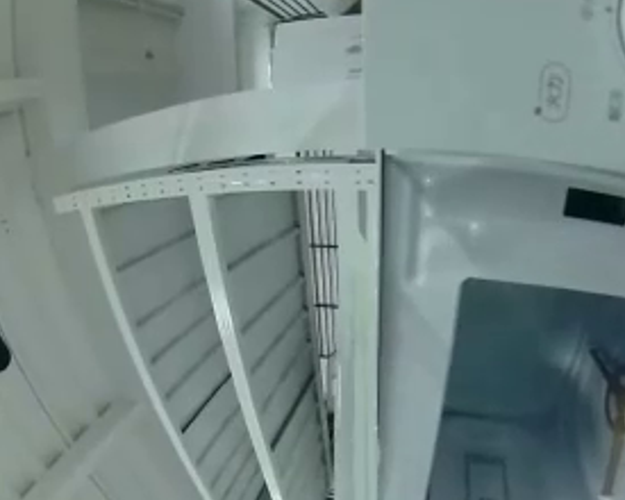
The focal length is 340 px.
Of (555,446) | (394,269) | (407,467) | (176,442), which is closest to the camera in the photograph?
(394,269)

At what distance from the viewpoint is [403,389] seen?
0.135 metres

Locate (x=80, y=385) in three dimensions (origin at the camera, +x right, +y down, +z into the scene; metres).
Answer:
(-1.451, 0.724, 1.833)

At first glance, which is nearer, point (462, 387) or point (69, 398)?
point (462, 387)

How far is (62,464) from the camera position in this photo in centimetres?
152.2

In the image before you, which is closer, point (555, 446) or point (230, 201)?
point (555, 446)

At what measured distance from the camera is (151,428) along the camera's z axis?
7.045 feet

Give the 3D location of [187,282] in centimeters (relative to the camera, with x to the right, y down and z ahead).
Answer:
(-50.4, 11.7, 138.1)

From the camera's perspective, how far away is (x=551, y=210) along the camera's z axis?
0.101 m

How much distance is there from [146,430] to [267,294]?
183.0 cm

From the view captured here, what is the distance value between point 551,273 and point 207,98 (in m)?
1.282

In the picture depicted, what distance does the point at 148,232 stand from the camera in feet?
3.915

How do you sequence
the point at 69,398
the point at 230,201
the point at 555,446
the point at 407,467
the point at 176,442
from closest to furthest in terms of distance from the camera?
the point at 407,467
the point at 555,446
the point at 230,201
the point at 176,442
the point at 69,398

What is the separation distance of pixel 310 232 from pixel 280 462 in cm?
91.8

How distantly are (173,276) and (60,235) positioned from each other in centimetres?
96.8

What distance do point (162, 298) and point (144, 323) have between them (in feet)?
0.415

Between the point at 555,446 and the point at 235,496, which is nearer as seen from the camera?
the point at 555,446

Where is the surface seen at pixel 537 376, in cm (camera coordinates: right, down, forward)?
(28.5, 14.6, 35.4)

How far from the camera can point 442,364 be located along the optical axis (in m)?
0.127

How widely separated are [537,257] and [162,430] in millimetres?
2649

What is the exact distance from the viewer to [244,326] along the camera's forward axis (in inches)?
39.49

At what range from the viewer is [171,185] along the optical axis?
0.814m

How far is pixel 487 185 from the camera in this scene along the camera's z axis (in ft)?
0.351
